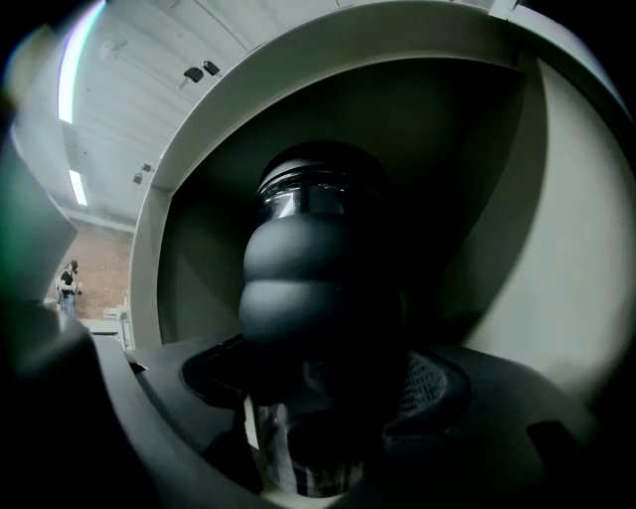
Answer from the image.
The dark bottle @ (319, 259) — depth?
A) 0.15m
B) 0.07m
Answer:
B
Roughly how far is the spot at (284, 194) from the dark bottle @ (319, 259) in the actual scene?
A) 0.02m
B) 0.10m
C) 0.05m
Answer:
C
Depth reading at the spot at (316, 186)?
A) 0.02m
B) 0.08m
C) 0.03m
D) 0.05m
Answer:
B
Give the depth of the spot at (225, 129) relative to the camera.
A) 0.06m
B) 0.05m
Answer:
A
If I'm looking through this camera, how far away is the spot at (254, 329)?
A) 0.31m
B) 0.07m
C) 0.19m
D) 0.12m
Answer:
B
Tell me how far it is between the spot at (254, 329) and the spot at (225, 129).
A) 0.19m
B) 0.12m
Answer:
B
